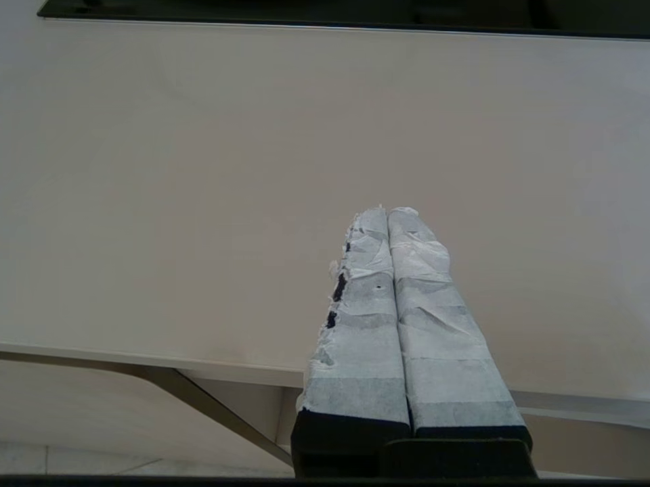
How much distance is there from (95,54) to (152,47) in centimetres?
4.5

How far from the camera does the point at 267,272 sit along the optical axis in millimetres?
248

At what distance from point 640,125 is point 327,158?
0.705ft

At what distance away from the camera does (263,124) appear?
310 mm

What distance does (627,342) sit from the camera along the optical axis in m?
0.212

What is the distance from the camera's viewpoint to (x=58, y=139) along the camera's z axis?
0.316 metres

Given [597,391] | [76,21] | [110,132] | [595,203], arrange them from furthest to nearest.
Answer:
[76,21] → [110,132] → [595,203] → [597,391]

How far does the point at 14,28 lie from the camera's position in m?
0.389

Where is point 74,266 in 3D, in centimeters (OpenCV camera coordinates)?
(-14.4, 1.3, 26.0)

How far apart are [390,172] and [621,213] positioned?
141 mm

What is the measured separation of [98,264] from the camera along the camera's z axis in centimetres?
25.9

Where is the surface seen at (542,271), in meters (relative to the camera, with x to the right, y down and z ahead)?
(0.120, 0.016, 0.236)

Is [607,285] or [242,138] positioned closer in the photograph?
[607,285]

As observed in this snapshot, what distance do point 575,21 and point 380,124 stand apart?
0.202 meters

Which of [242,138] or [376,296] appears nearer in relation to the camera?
[376,296]

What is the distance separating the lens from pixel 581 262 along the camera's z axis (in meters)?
0.237

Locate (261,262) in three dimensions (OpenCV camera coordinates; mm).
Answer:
(-35, 11, 252)

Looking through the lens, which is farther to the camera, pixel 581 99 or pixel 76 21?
pixel 76 21

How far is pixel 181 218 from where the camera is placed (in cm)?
27.3

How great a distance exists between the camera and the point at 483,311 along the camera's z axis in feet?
0.744

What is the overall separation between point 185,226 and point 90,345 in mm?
82

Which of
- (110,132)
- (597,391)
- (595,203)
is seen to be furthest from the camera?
(110,132)

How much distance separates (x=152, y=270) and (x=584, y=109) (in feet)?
0.995
